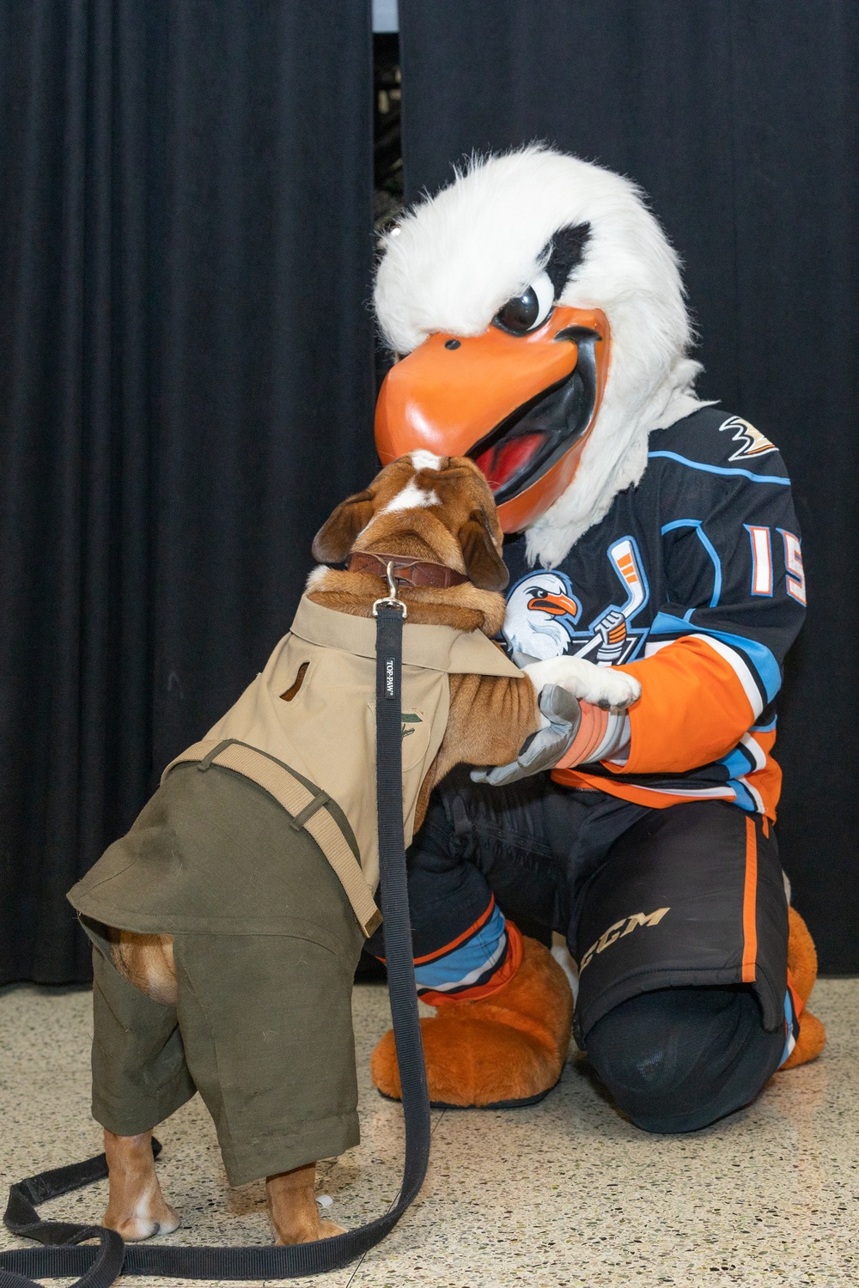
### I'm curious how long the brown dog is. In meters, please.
Probably 0.93 m.

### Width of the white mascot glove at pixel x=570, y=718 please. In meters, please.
0.17 m

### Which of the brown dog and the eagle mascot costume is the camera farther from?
The eagle mascot costume sits farther back.

